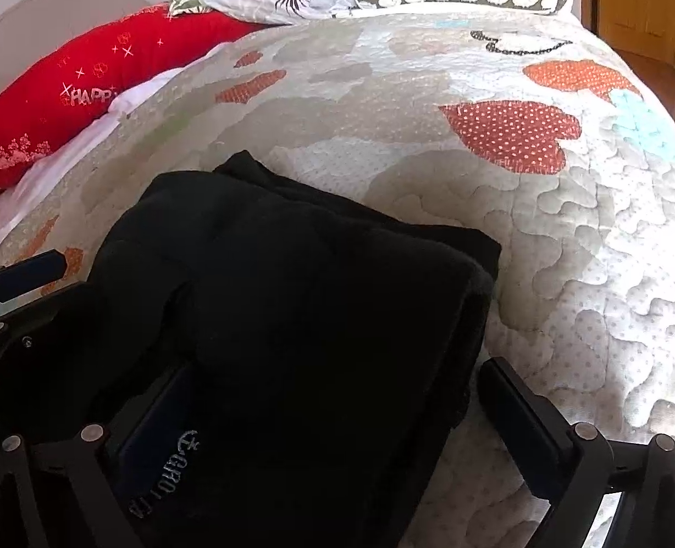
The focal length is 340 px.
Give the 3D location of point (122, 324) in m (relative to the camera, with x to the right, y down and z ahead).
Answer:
(-0.094, 0.023, 0.126)

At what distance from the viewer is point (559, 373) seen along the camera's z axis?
0.10 meters

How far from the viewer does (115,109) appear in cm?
58.8

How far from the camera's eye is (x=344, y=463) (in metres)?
0.09

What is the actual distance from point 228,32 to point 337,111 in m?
0.60

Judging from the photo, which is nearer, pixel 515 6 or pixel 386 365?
pixel 386 365

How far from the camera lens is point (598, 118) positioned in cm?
16.5

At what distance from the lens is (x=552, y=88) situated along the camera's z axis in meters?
0.20

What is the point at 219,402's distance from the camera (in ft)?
0.34

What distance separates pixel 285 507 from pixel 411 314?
7.0 cm

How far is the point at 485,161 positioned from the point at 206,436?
0.600 feet

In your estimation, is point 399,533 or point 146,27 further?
point 146,27

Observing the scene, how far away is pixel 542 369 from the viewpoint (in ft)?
0.33

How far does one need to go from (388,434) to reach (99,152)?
0.52m

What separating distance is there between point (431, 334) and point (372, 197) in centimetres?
9.6

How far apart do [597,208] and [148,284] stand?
8.50 inches

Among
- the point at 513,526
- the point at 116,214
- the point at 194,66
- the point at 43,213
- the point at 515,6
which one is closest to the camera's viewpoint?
the point at 513,526

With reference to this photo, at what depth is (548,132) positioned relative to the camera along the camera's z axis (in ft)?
0.55

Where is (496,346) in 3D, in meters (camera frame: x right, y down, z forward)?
(0.056, 0.026, 0.110)

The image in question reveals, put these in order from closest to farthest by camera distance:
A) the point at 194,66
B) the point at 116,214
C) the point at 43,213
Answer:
1. the point at 116,214
2. the point at 43,213
3. the point at 194,66

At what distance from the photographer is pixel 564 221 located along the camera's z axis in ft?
0.43

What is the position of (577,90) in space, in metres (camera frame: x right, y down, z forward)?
(0.191, -0.142, 0.187)

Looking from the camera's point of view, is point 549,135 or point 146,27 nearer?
point 549,135
